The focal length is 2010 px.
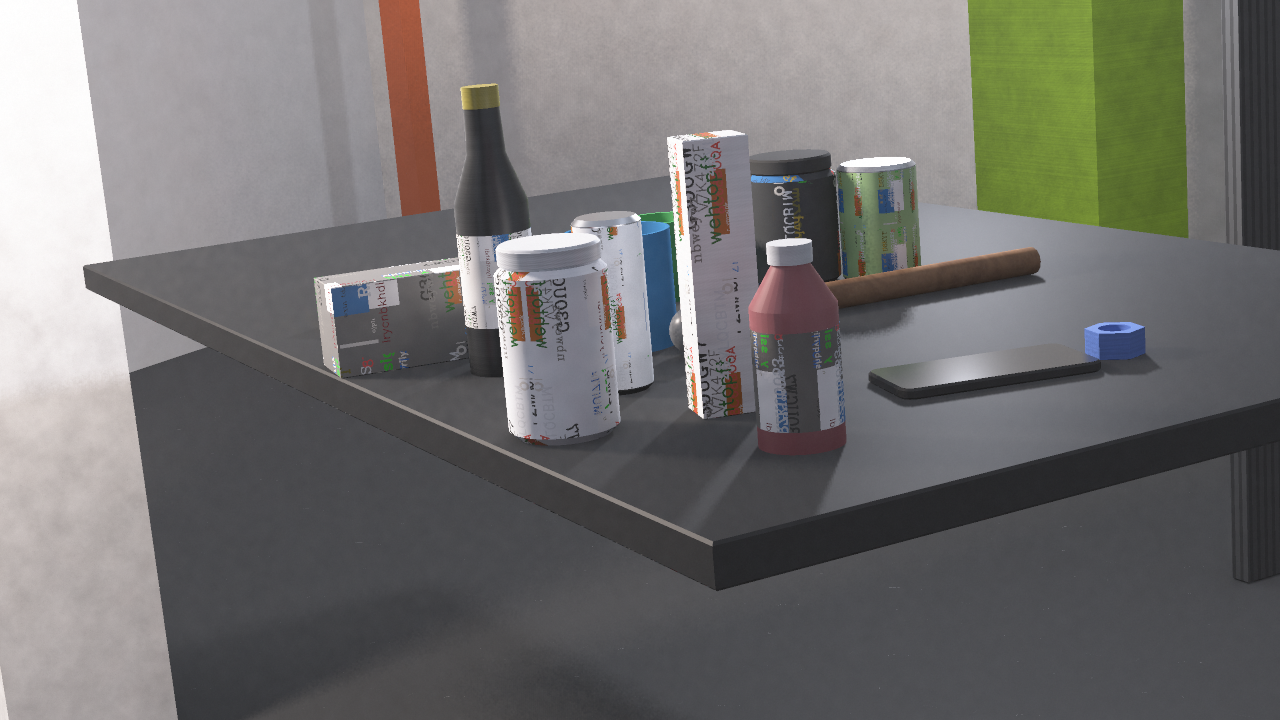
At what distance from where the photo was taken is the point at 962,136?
5.171 metres

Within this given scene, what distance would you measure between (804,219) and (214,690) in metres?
1.428

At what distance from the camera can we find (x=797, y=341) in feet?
4.245

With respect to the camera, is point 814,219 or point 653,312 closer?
point 653,312

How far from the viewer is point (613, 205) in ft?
8.306

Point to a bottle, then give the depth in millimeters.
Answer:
(796,355), 1296 millimeters

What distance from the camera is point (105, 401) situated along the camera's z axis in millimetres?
2577

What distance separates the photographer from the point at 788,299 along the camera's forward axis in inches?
50.93

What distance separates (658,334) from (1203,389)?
464mm

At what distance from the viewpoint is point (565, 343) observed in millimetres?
1366

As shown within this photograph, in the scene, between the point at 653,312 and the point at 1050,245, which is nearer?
the point at 653,312

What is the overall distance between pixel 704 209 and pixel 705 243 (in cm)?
2.4

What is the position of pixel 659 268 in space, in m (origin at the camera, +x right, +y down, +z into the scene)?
(0.016, -0.075, 1.654)

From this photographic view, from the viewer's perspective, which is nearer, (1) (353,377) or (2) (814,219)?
(1) (353,377)

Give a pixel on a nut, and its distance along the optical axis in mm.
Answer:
[1115, 340], 1494 mm

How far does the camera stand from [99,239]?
8.341ft

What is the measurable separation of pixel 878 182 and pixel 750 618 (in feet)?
4.228

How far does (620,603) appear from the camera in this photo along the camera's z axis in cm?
312.1

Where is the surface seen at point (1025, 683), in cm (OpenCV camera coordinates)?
(51.4, 43.1, 267.4)
